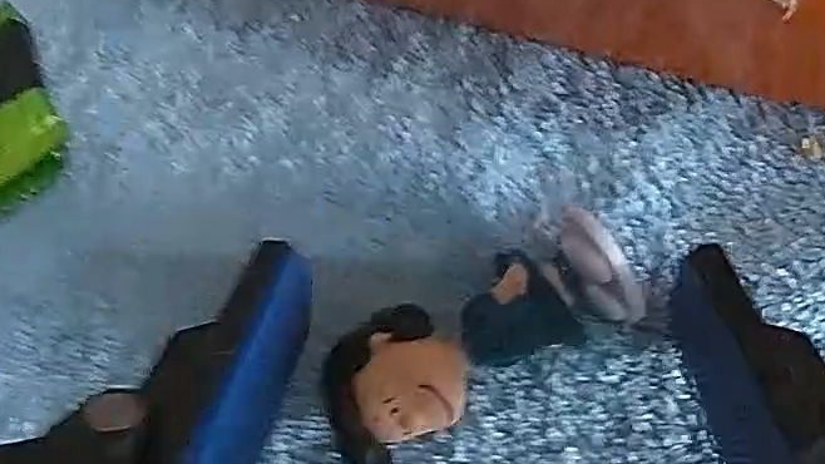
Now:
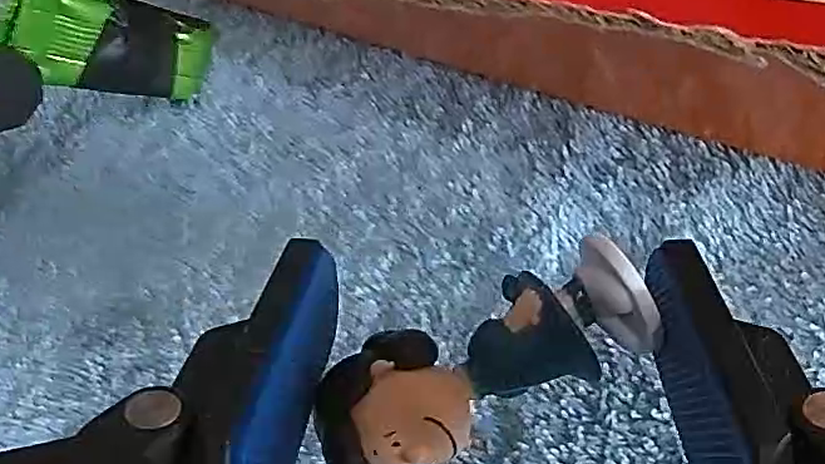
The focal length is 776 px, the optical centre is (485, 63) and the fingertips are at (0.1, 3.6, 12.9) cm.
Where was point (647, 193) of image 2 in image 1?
[594, 131]
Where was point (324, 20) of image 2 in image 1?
out of view
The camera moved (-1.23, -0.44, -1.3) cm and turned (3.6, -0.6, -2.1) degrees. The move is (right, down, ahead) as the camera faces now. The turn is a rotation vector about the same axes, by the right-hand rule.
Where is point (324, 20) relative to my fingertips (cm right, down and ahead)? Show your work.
In image 1: out of view, so can't triangulate
Depth by eye ≈ 19.4 cm
Right of the camera = (x − centre x) × depth / focal length = (324 − 485) × 19.4 / 776 = -4.0 cm
Down from the camera = (y − centre y) × depth / focal length = (20 − 63) × 19.4 / 776 = -1.1 cm
Offset = (right, down, depth) − fingertips = (-4.0, -1.1, 19.4) − (0.1, 3.6, 12.9) = (-4.1, -4.7, 6.5) cm
Between the fingers? no
